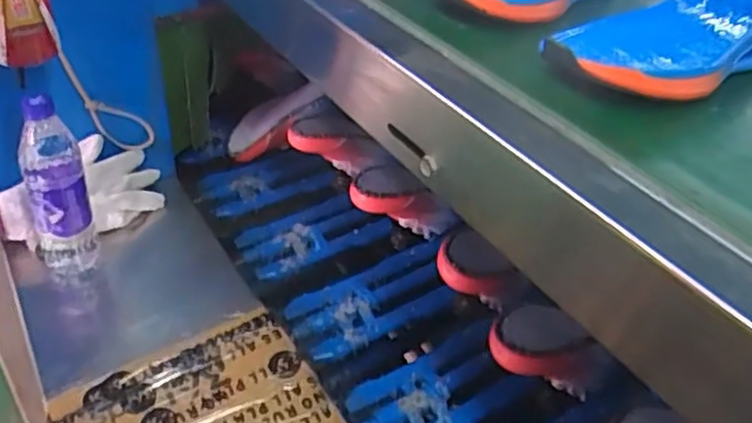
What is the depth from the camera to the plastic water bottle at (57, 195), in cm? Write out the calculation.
Edge pixels: (37, 95), (72, 272)
Physical size across the view ≈ 20.5 cm
Size in pixels = √((72 − 37)² + (272 − 95)²) = 180 px
Focal length ≈ 670 px
Depth = focal length × physical size / size in pixels = 670 × 20.5 / 180 = 76.3 cm
